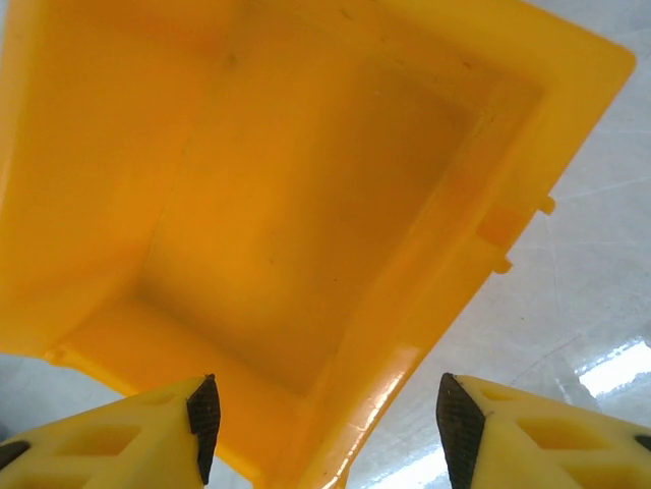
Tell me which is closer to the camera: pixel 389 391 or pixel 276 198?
pixel 389 391

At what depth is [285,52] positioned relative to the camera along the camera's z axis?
15.1 cm

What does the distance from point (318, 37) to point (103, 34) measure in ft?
0.241

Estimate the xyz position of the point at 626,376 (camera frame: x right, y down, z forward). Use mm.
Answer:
(118, 50, 153)

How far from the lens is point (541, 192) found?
0.078 metres

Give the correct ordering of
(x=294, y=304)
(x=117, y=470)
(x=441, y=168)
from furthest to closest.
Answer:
(x=294, y=304), (x=441, y=168), (x=117, y=470)

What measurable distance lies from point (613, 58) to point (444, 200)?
0.241ft

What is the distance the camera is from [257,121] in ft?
0.524

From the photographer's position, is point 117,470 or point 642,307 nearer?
point 117,470

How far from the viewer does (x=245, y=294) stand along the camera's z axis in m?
0.181

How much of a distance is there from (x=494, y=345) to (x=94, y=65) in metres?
0.169

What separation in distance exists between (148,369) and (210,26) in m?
0.136

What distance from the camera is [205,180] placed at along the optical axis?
171mm

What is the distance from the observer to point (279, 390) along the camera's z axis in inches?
7.34

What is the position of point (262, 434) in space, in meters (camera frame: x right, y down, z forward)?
(-0.024, 0.079, 0.166)

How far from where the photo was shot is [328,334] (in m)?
0.176

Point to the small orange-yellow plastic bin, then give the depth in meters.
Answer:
(305,204), 0.164 meters

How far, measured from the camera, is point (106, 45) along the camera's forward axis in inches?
4.25
